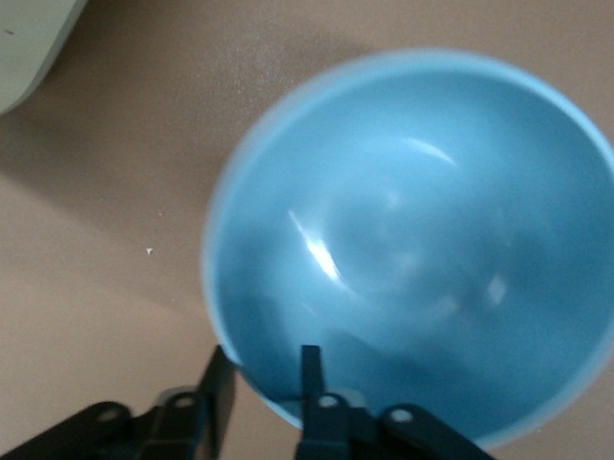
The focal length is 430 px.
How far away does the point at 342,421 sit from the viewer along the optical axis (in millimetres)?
110

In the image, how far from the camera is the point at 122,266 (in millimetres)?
192

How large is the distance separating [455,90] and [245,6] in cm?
9.1

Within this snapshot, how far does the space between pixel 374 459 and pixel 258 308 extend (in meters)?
0.068

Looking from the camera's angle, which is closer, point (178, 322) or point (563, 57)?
point (563, 57)

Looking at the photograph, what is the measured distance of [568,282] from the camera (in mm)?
153

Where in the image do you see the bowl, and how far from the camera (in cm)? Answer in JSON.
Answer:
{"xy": [405, 255], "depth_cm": 17.4}

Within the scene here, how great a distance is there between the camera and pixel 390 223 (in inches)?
6.74

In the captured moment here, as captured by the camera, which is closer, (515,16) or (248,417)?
(515,16)

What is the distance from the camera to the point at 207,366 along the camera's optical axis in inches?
5.64

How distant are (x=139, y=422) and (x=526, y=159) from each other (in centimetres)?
14.8

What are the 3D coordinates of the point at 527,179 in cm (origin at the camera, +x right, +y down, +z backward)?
(7.8, -1.8, -15.2)

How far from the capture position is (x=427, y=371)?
16.6cm

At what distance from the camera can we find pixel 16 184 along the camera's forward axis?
0.184 metres

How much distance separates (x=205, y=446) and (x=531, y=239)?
0.131m

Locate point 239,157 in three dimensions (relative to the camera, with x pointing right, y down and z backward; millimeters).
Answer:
(-26, -27, -159)

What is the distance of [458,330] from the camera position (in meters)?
0.170
